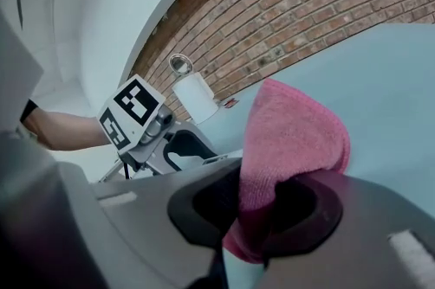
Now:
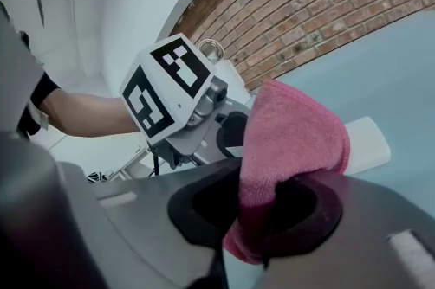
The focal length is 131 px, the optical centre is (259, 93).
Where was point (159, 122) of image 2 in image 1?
[123, 141]
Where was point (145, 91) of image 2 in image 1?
[112, 122]
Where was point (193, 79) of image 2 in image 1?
[144, 111]
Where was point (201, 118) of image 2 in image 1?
[151, 137]
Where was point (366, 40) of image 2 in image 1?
[323, 54]
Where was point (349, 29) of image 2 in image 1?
[310, 44]
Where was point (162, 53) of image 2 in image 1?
[121, 96]
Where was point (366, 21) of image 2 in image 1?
[326, 35]
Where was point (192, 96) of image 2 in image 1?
[142, 124]
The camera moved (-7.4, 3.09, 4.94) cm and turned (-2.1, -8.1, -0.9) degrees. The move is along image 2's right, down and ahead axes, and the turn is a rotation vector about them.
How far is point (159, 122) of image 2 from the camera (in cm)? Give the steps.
In image 1: (123, 141)
Lens distortion: too large to triangulate
Estimated depth ~ 9.0 cm
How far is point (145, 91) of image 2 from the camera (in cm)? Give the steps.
In image 1: (112, 122)
Lens distortion: too large to triangulate
Estimated depth ~ 8.5 cm
